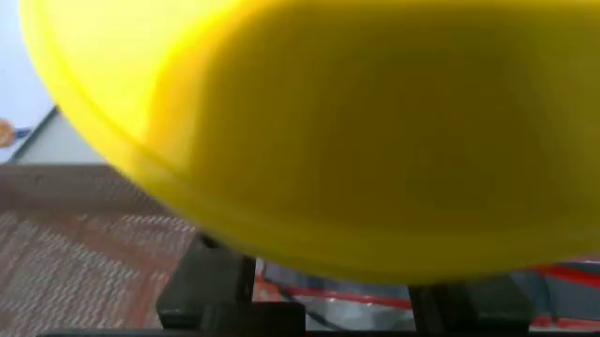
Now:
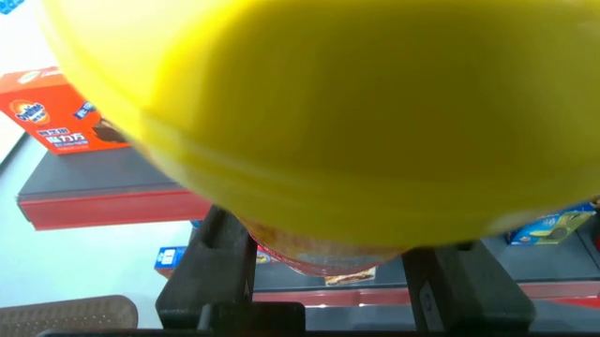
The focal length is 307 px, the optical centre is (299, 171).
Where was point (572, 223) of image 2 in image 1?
out of view
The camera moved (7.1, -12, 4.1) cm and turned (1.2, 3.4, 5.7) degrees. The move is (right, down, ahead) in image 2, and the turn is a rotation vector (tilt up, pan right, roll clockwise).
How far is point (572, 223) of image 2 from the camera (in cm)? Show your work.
Match in image 1: out of view, so can't triangulate
Depth by eye ~ 54.9 cm
